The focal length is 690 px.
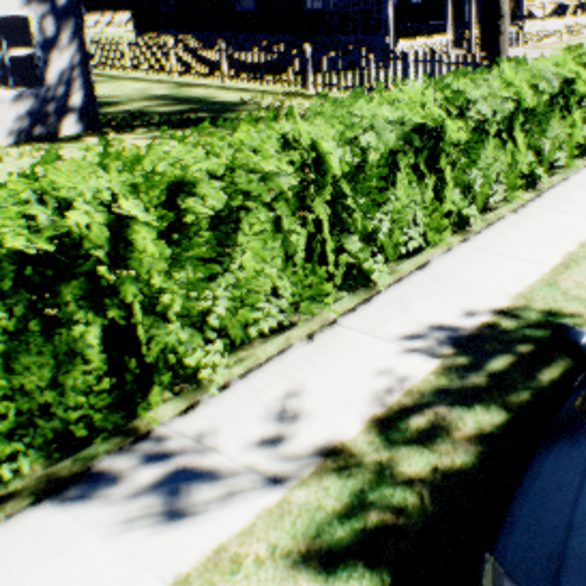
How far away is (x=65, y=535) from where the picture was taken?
420 cm

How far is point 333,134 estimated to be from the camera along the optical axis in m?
6.06

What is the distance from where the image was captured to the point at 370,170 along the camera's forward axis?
21.5 feet

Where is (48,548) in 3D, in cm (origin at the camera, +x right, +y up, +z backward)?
(-126, -133, -413)

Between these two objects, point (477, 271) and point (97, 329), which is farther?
point (477, 271)

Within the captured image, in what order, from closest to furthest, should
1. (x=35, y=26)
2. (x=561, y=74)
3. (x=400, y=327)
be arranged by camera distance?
(x=400, y=327), (x=561, y=74), (x=35, y=26)

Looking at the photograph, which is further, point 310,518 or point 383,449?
point 383,449

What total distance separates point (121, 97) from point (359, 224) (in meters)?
15.4

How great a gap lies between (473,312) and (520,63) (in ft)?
17.8

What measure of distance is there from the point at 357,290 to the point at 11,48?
10.8m

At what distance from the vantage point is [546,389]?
4933 mm

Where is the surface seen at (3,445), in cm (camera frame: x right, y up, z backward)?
(-159, -82, -433)

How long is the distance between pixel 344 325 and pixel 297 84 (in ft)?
49.5

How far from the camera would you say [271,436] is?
4.80 metres

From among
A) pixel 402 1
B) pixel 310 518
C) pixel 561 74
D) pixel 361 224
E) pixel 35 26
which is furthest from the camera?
pixel 402 1

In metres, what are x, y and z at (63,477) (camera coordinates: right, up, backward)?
(-1.35, -1.09, -4.65)

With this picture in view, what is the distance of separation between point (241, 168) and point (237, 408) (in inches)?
68.3

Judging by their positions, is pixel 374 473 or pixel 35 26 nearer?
pixel 374 473

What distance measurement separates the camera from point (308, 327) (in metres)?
6.14

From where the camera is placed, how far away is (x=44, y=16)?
14085 mm

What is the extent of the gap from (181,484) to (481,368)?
7.63 ft

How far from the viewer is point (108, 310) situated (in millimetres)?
5216

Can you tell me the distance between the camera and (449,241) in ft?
25.4
